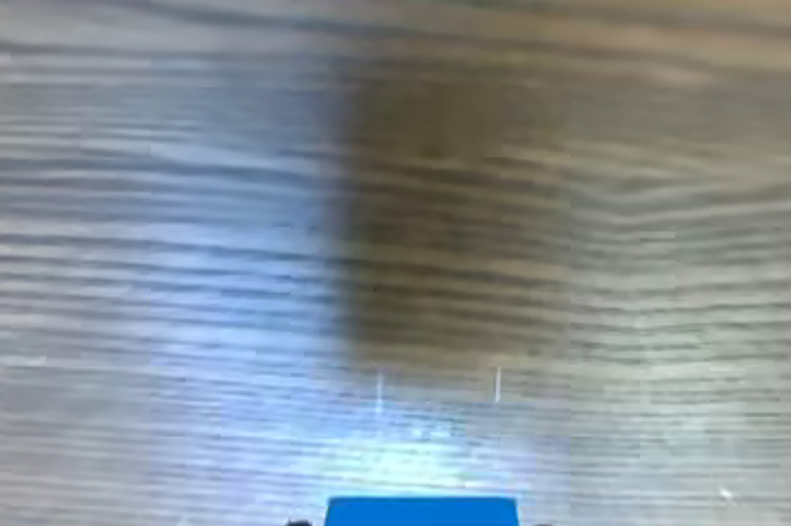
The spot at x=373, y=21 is 0.0 centimetres above the table.
